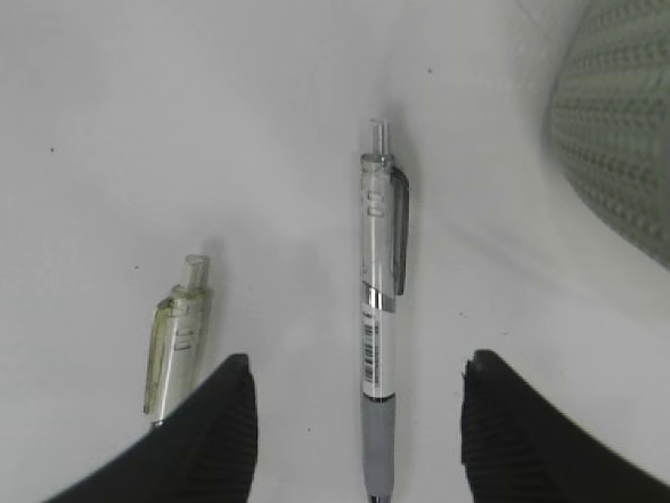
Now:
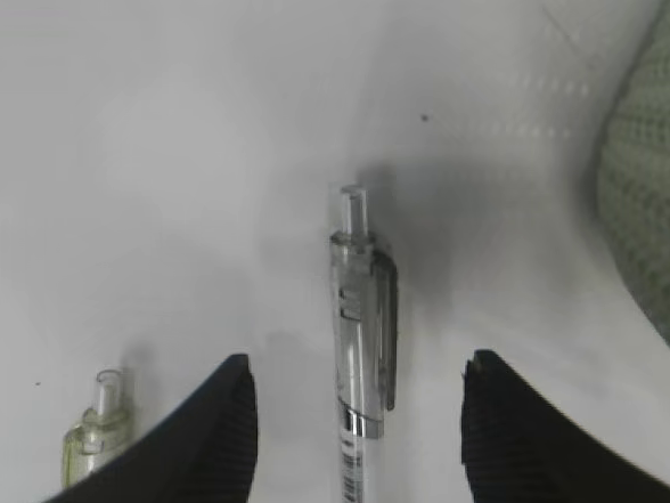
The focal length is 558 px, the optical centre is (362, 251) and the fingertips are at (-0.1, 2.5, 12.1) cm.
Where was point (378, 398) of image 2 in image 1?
[392, 281]
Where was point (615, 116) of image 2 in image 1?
[563, 75]
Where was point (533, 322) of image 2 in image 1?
[507, 226]
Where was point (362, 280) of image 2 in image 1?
[384, 185]
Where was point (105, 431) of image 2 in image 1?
[189, 299]
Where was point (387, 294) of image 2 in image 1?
[401, 200]
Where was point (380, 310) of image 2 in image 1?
[395, 212]
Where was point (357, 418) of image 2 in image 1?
[375, 293]
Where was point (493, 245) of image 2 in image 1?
[479, 166]
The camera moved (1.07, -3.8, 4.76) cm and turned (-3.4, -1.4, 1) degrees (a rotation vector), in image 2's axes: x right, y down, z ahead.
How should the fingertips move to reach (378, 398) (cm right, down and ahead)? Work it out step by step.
In image 1: (392, 281)
Lens distortion: small
Without the rotation = (392, 281) rotated by (3.4, 1.4, -1) degrees = (406, 247)
Shift in y = 247 - 398 = -151 px
Pixels from centre = 247 - 251 = -4 px
Depth = (focal length * move down - pixels from centre * move ahead) / shift = (558 * (-3.8) - (-4) * 4.76) / (-151) = (-2120.4 - (-19.04)) / (-151) = -2101.36 / (-151) = 13.9 cm
Right of the camera = (x - centre x) * depth / focal length = (378 - 362) * 13.9 / 558 = 0.4 cm
Down from the camera = (y - centre y) * depth / focal length = (398 - 251) * 13.9 / 558 = 3.7 cm
From the fingertips = (right, down, depth) - fingertips = (0.4, 3.7, 13.9) - (-0.1, 2.5, 12.1) = (0.5, 1.2, 1.8) cm
Between the fingers? maybe
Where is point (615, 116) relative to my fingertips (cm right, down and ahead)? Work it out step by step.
In image 1: (563, 75)
Lens distortion: small
Without the rotation = (563, 75) rotated by (3.4, 1.4, -1) degrees = (580, 32)
Shift in y = 32 - 116 = -84 px
Pixels from centre = 32 - 251 = -219 px
Depth = (focal length * move down - pixels from centre * move ahead) / shift = (558 * (-3.8) - (-219) * 4.76) / (-84) = (-2120.4 - (-1042.44)) / (-84) = -1077.96 / (-84) = 12.8 cm
Right of the camera = (x - centre x) * depth / focal length = (615 - 362) * 12.8 / 558 = 5.8 cm
Down from the camera = (y - centre y) * depth / focal length = (116 - 251) * 12.8 / 558 = -3.1 cm
From the fingertips = (right, down, depth) - fingertips = (5.8, -3.1, 12.8) - (-0.1, 2.5, 12.1) = (5.9, -5.6, 0.7) cm
Between the fingers? no
